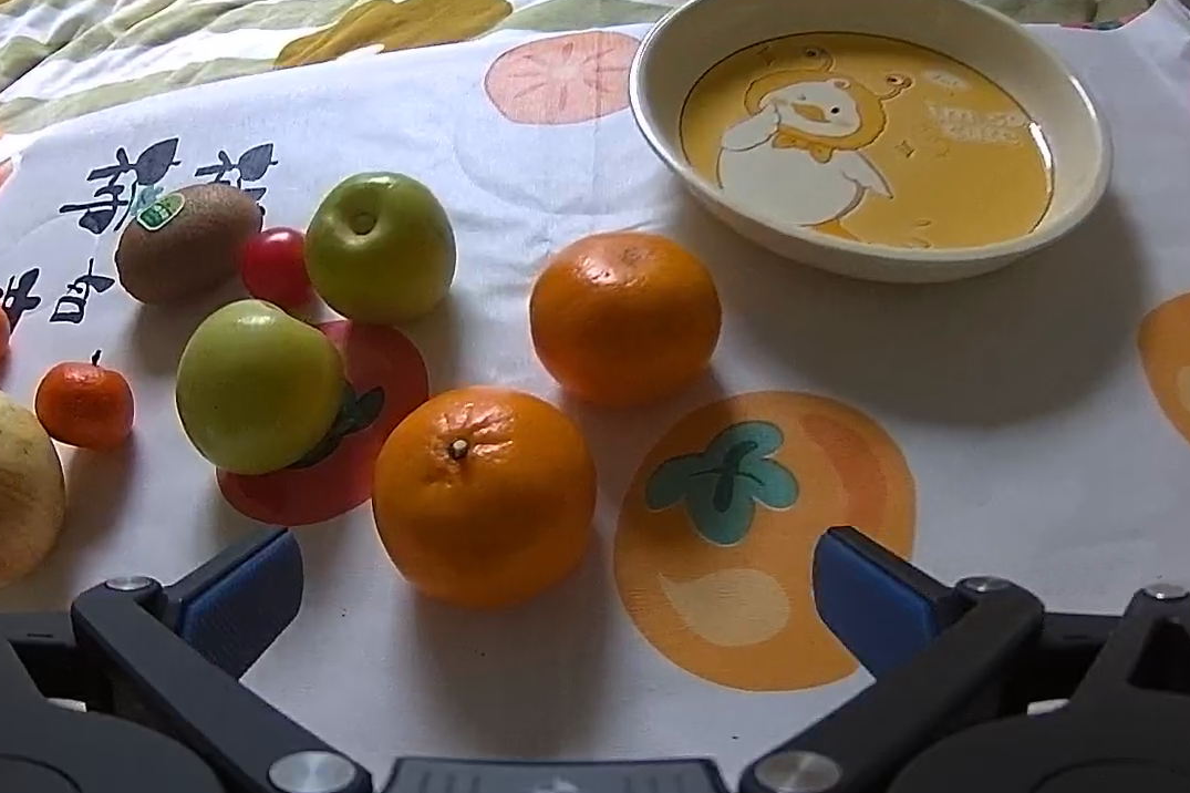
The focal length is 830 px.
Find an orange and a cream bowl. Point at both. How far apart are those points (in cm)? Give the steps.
Orange: pixel (483, 497), depth ≈ 19.6 cm
Cream bowl: pixel (1084, 201), depth ≈ 24.2 cm
Difference in the image plane ≈ 22.0 cm
Depth difference = 24.2 - 19.6 = 4.6 cm
Straight-line distance = √(difference in the image plane² + depth difference²) = √(22.0² + 4.6²) = 22.5 cm
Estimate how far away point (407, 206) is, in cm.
26.7
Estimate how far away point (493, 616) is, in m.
0.221
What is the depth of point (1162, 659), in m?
0.069
